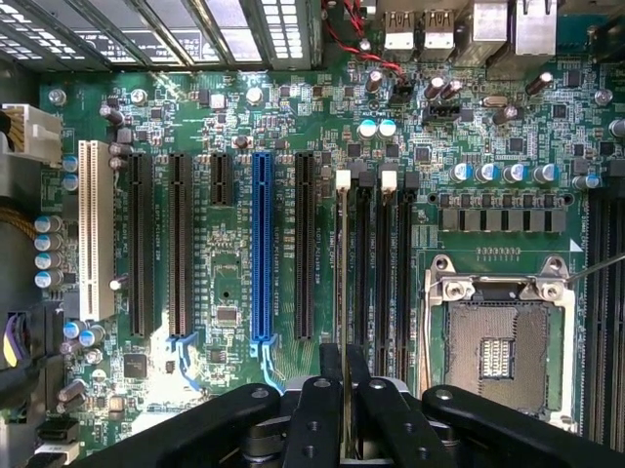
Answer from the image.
the surface at (x=53, y=398) depth estimate - 187 mm
the surface at (x=497, y=196) depth estimate - 188 mm
the surface at (x=421, y=188) depth estimate - 189 mm
the surface at (x=99, y=390) depth estimate - 197 mm
the surface at (x=259, y=97) depth estimate - 190 mm
